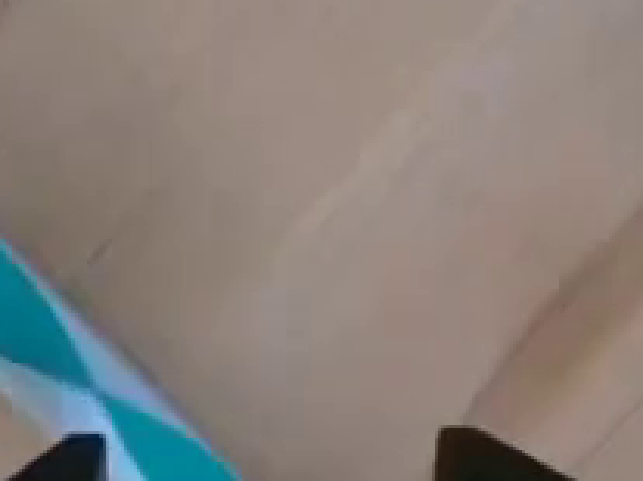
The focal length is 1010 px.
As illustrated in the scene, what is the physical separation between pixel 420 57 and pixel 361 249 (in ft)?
0.09

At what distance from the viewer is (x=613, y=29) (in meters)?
0.14

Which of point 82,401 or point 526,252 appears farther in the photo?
point 526,252

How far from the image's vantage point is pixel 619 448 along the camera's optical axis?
142 millimetres

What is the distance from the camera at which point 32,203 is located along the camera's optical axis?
0.12 metres

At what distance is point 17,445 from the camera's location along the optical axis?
0.12 metres

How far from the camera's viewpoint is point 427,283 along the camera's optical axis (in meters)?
0.13

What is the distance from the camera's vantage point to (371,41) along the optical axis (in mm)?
132

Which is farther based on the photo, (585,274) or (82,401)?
(585,274)

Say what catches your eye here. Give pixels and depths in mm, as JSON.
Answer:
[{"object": "teal-and-white diamond-patterned handle", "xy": [72, 377], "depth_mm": 115}]

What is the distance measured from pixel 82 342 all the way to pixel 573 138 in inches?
2.78

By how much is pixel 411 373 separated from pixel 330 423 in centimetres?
1.2

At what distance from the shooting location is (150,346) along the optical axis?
4.80 inches

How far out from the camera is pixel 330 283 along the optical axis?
0.425 ft

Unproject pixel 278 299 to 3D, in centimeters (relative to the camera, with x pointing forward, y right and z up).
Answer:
(12.7, -0.6, -0.8)

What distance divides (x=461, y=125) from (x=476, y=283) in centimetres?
2.1

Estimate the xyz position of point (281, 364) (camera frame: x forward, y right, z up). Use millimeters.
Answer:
(127, -5, -16)
